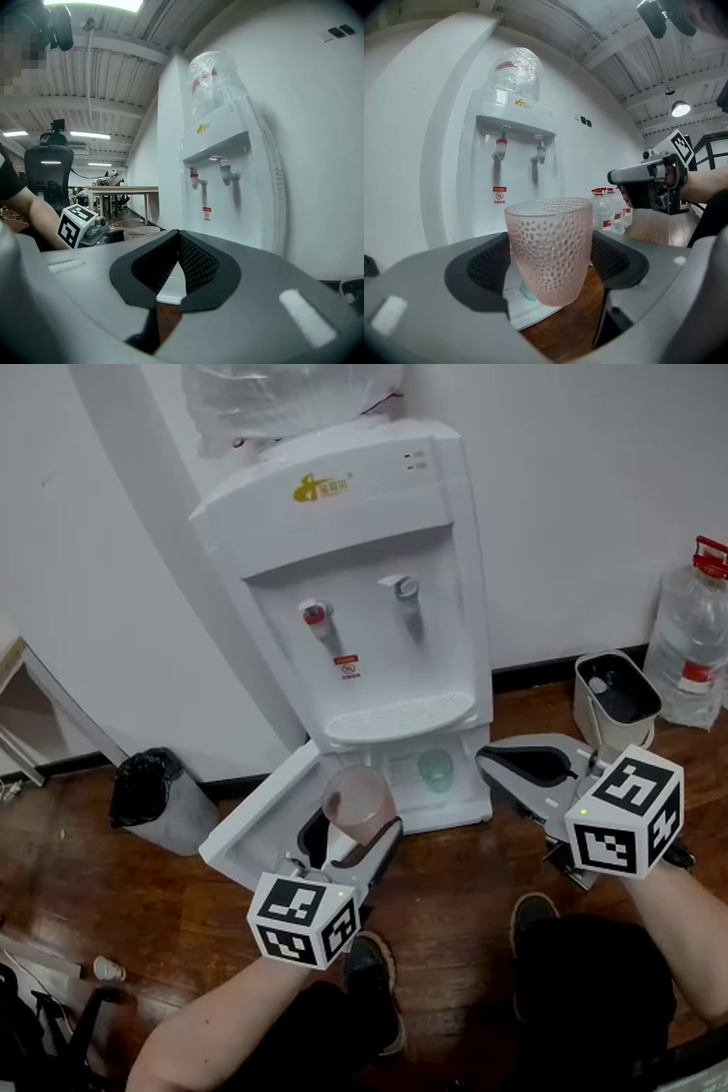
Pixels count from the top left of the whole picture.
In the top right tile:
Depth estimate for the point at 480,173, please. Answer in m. 0.242
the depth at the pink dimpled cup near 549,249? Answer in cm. 6.0
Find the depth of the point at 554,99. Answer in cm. 98.0
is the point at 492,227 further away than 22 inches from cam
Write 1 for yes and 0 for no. 0
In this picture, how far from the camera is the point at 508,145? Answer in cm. 29.1
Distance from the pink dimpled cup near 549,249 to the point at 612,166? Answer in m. 1.823
